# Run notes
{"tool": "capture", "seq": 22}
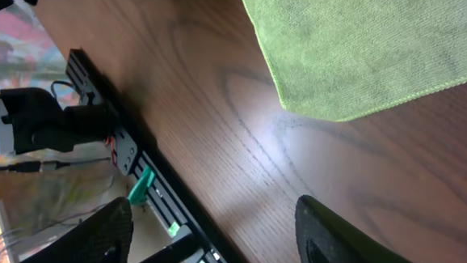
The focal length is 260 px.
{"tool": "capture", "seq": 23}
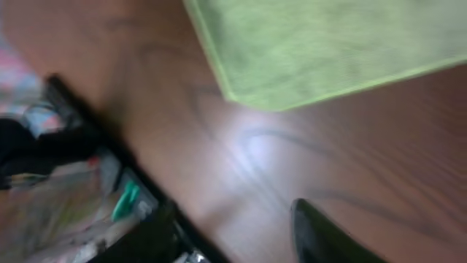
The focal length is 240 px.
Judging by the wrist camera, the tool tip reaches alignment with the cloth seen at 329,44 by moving up.
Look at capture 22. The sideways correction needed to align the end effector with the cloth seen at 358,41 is 12.2 cm to the right.
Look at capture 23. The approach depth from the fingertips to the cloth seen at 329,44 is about 15.9 cm.
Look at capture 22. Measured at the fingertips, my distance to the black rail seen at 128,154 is 33.9 cm.
